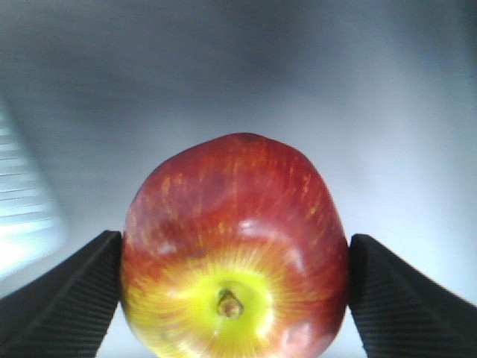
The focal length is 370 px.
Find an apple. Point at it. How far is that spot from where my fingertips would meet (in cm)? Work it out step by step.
Where the fingertips would meet: pixel (243, 259), depth ≈ 12.0 cm
Apple: pixel (234, 261), depth ≈ 9.6 cm
Ahead = object depth − fingertip depth = 9.6 − 12.0 = -2.4 cm
Right of the fingertips ≈ -0.3 cm
Down from the fingertips ≈ -0.6 cm
Distance = √(ahead² + right² + down²) = √((-2.4)² + (-0.3)² + (-0.6)²) = 2.5 cm
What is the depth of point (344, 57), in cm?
23.7
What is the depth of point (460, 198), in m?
0.270
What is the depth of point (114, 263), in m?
0.109
